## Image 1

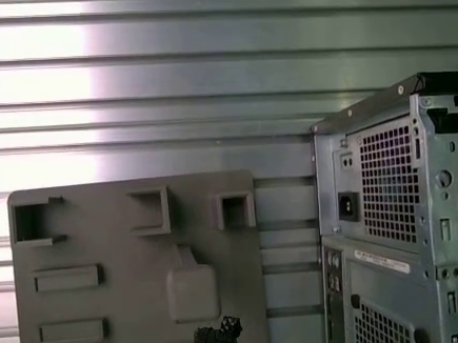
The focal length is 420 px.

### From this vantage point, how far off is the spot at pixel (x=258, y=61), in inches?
15.5

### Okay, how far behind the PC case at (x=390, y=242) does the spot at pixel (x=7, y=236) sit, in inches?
2.3

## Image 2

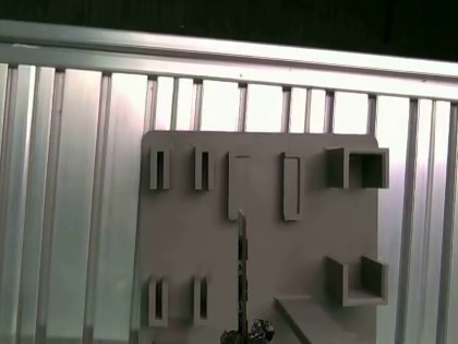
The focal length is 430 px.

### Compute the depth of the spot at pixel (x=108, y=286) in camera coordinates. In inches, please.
14.4

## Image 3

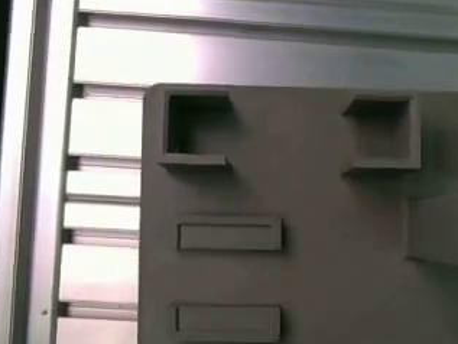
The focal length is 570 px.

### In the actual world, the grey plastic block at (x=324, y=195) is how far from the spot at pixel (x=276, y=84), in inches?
2.6

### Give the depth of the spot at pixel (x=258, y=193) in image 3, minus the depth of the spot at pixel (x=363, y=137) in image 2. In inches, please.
-3.1

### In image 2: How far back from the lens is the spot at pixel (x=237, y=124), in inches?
14.8

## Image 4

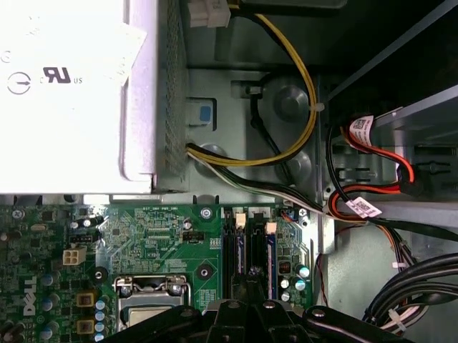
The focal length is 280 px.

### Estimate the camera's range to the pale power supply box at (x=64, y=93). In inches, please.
2.7

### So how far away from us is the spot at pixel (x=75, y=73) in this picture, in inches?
2.7

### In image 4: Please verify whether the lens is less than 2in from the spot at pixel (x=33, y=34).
nope

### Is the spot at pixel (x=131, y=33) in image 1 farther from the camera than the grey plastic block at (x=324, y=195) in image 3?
yep

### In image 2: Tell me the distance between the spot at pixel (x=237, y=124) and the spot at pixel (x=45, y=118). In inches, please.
6.4

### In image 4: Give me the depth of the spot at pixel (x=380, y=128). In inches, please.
6.5

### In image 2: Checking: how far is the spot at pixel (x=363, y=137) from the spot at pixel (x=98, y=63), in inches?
9.4

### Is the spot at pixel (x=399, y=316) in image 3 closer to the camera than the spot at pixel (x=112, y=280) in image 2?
yep

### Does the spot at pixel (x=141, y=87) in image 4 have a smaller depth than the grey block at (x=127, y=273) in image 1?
yep

